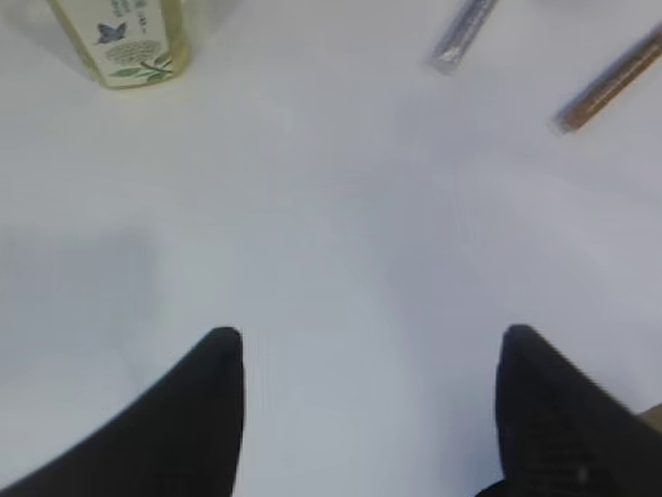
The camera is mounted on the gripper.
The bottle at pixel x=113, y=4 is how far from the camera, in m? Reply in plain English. From where the picture was taken, the bottle at pixel x=113, y=4 is about 0.292 m away.
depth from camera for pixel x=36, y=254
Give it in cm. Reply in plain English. Pixel x=36, y=254 lies at roughly 36.6 cm from the camera.
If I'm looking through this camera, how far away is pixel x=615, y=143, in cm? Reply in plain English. Pixel x=615, y=143 is at a depth of 41.6 cm.
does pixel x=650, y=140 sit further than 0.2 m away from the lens Yes.
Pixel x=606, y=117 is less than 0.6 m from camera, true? Yes.
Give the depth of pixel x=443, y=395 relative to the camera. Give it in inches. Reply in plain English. Pixel x=443, y=395 is at a depth of 14.9 in.
